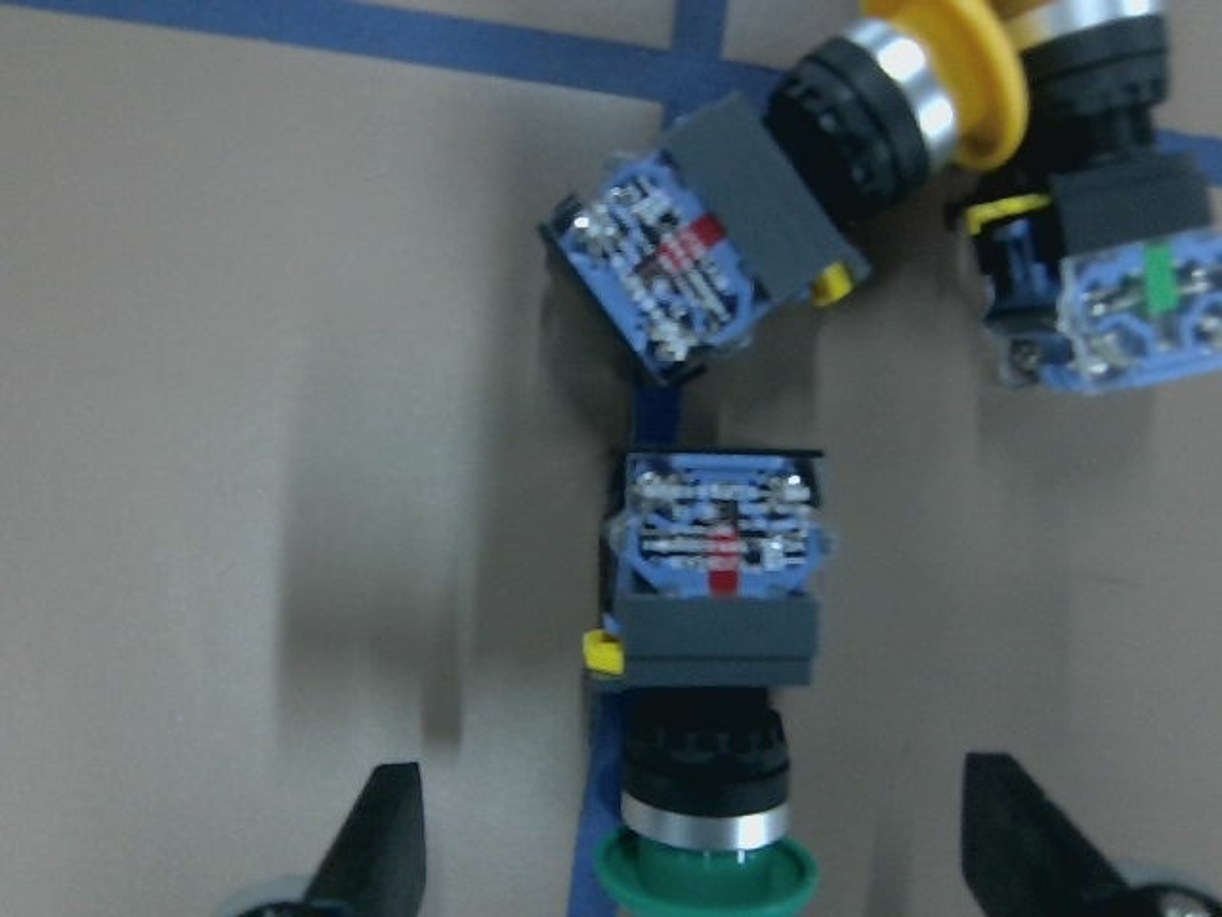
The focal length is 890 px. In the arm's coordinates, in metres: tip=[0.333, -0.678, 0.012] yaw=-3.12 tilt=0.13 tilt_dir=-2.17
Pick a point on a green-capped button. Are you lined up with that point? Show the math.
Green-capped button: pixel (711, 631)
Where the gripper would land: (685, 779)
Offset right in the image ~ 0.002 m
Offset up in the image ~ 0.031 m
Image right, in the arm's axes = (cos(yaw), sin(yaw)) = (cos(-3.12), sin(-3.12)) = (-1.000, -0.022)
Image up, in the arm's axes = (-sin(yaw), cos(yaw)) = (0.022, -1.000)
Move = offset right * image right + offset up * image up = 0.002 * (-1.000, -0.022) + 0.031 * (0.022, -1.000) = (-0.001, -0.031) m
New position = tip + move = (0.333, -0.678) + (-0.001, -0.031) = (0.332, -0.709) m
Distance to move = sqrt((-0.001)**2 + (-0.031)**2) = 0.031 m
Lined up (within 0.02 m)? 0.031 >= 0.02, so no
